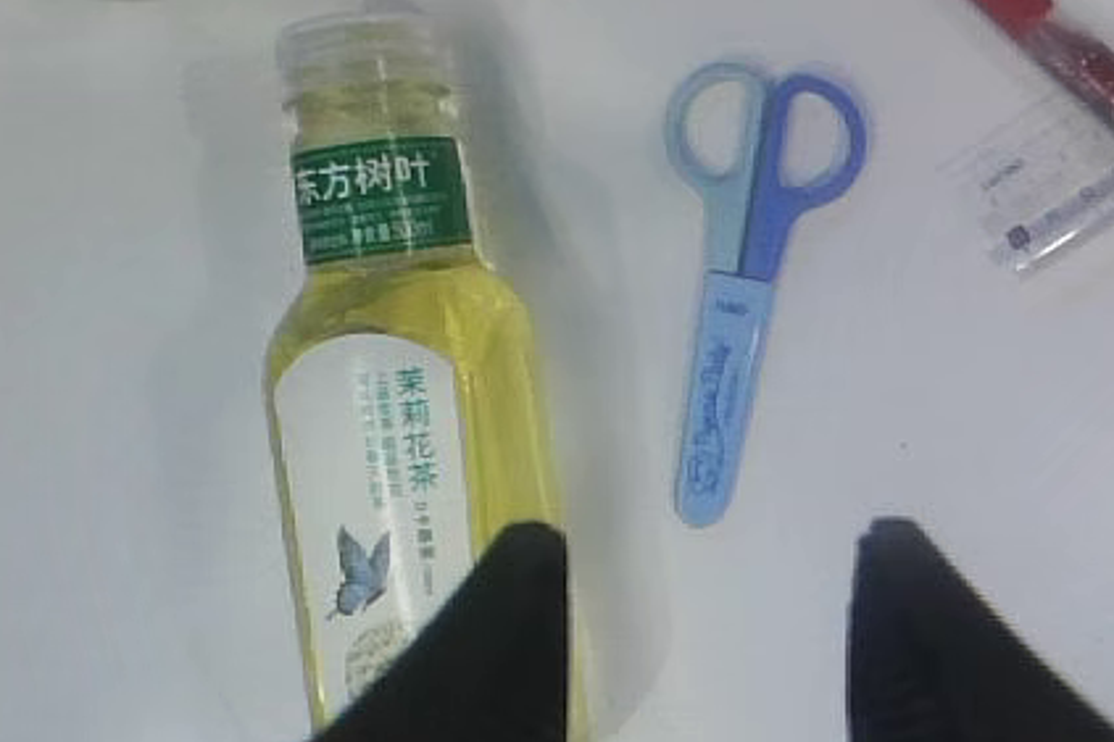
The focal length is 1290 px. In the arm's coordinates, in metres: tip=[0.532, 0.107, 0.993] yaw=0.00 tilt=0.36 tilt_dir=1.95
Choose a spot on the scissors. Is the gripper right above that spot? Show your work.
Scissors: at (754, 209)
Going straight down, the gripper lands at: (812, 364)
Gap right in the picture ≈ -0.016 m
Gap up in the picture ≈ 0.042 m
Picture right, in the arm's axes = (cos(yaw), sin(yaw)) = (cos(0.00), sin(0.00)) = (1.000, 0.000)
Picture up, in the arm's axes = (-sin(yaw), cos(yaw)) = (0.000, 1.000)
Move = gap right × picture right + gap up × picture up = -0.016 × (1.000, 0.000) + 0.042 × (0.000, 1.000) = (-0.016, 0.042) m
Target = tip + move = (0.532, 0.107) + (-0.016, 0.042) = (0.516, 0.149) m
Distance to move = √((-0.016)² + 0.042²) = 0.045 m
Lined up (within 0.02 m)? 0.045 ≥ 0.02, so no
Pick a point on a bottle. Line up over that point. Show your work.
Bottle: at (404, 398)
Going straight down, the gripper lands at: (812, 364)
Gap right in the picture ≈ -0.091 m
Gap up in the picture ≈ -0.004 m
Picture right, in the arm's axes = (cos(yaw), sin(yaw)) = (cos(0.00), sin(0.00)) = (1.000, 0.000)
Picture up, in the arm's axes = (-sin(yaw), cos(yaw)) = (0.000, 1.000)
Move = gap right × picture right + gap up × picture up = -0.091 × (1.000, 0.000) + (-0.004) × (0.000, 1.000) = (-0.091, -0.004) m
Target = tip + move = (0.532, 0.107) + (-0.091, -0.004) = (0.441, 0.103) m
Distance to move = √((-0.091)² + (-0.004)²) = 0.091 m
Lined up already (within 0.02 m)? 0.091 ≥ 0.02, so no
